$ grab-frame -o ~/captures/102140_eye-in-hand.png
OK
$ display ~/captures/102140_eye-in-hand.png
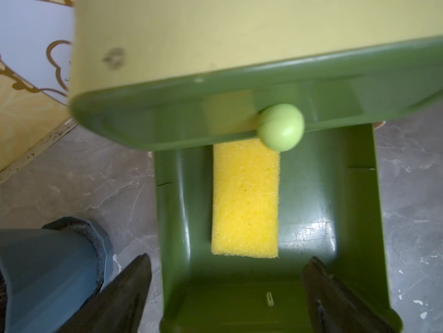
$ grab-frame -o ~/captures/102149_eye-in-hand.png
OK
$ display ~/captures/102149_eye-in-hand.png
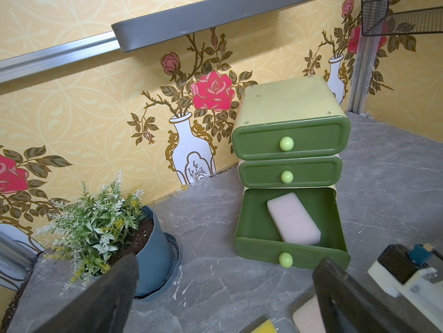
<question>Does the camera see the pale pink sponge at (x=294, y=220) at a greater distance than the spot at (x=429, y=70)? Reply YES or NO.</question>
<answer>NO</answer>
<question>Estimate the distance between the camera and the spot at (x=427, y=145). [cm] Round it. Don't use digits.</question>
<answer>fifty centimetres</answer>
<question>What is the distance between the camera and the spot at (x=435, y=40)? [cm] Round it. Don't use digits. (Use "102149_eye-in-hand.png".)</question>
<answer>forty-eight centimetres</answer>
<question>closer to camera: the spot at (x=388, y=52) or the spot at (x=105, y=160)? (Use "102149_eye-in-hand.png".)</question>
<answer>the spot at (x=105, y=160)</answer>
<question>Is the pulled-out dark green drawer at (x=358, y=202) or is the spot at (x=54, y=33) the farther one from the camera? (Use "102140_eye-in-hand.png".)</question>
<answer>the spot at (x=54, y=33)</answer>
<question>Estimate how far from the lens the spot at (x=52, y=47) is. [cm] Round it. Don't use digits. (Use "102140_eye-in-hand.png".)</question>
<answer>twenty-six centimetres</answer>
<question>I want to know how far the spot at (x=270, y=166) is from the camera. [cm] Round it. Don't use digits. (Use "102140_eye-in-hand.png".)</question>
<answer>nineteen centimetres</answer>
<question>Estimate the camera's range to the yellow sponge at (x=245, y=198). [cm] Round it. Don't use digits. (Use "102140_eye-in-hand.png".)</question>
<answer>nineteen centimetres</answer>
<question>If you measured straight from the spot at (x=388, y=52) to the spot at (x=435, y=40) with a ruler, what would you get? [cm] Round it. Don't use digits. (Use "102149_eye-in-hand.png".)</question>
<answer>eleven centimetres</answer>
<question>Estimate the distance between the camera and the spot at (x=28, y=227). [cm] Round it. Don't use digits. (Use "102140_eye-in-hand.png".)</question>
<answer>thirty centimetres</answer>
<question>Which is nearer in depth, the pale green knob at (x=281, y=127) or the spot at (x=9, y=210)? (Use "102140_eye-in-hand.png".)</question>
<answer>the pale green knob at (x=281, y=127)</answer>
